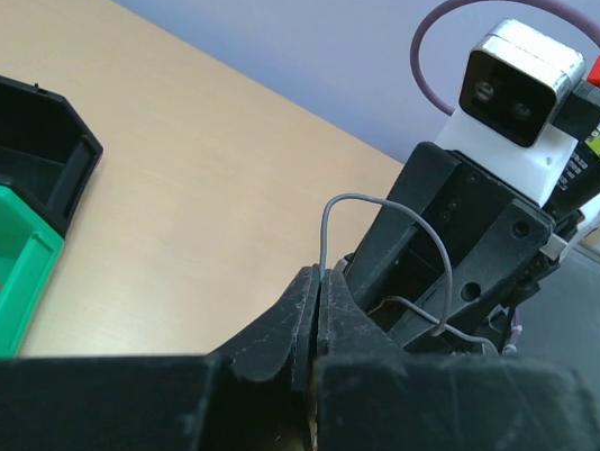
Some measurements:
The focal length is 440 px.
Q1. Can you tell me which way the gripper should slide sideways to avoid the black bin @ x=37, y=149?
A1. Right.

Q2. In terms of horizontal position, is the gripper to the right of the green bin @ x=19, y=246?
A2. Yes.

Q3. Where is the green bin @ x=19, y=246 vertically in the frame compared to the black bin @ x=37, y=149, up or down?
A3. Down.

